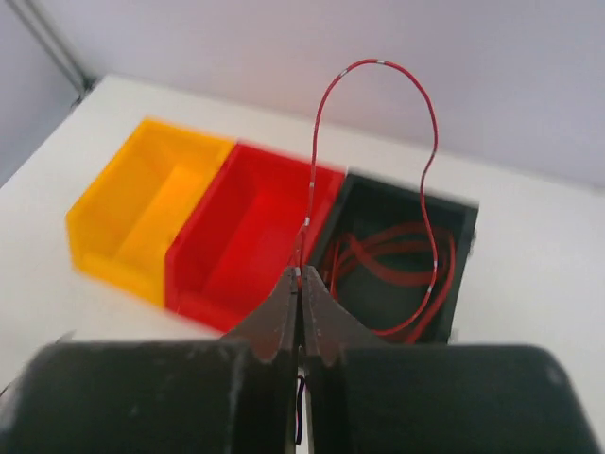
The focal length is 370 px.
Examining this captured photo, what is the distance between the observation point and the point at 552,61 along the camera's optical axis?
0.307m

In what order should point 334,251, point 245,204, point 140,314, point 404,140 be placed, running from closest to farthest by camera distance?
point 334,251 < point 140,314 < point 245,204 < point 404,140

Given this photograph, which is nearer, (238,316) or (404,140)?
(238,316)

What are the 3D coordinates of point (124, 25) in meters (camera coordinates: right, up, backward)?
(-0.235, 0.272, -0.482)

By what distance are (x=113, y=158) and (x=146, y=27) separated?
0.651 ft

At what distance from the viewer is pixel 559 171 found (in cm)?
40.4

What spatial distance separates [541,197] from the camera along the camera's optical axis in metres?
0.419

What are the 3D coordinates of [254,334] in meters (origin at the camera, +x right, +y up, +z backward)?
(-0.011, -0.023, -0.082)

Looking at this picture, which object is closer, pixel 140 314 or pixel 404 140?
pixel 140 314

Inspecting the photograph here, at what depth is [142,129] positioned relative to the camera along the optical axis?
0.410 m

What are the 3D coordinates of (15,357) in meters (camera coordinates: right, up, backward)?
(-0.289, -0.127, -0.368)

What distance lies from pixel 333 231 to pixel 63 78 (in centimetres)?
57.0

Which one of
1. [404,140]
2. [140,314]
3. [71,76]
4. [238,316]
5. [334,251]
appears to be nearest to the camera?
[238,316]

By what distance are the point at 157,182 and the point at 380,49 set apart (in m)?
0.297

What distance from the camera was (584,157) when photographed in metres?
0.375

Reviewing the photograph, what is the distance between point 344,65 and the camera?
15.67 inches

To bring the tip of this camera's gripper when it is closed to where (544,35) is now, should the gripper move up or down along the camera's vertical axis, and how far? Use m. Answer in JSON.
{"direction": "up", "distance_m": 0.175}

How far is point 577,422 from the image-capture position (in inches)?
1.13

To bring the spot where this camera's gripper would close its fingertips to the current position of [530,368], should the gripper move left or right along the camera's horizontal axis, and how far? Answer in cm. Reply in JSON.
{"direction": "right", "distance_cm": 2.1}

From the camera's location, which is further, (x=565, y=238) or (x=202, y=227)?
(x=565, y=238)

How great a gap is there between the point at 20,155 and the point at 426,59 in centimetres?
61.6

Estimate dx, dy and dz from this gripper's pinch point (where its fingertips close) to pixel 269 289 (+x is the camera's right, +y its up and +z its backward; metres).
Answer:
(-0.032, -0.043, -0.232)

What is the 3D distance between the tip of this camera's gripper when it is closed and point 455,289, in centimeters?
19.1

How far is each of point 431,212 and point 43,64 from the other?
0.624 m

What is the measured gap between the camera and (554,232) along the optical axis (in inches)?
15.61

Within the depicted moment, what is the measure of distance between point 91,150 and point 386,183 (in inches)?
16.15

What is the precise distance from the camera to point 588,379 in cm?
32.4
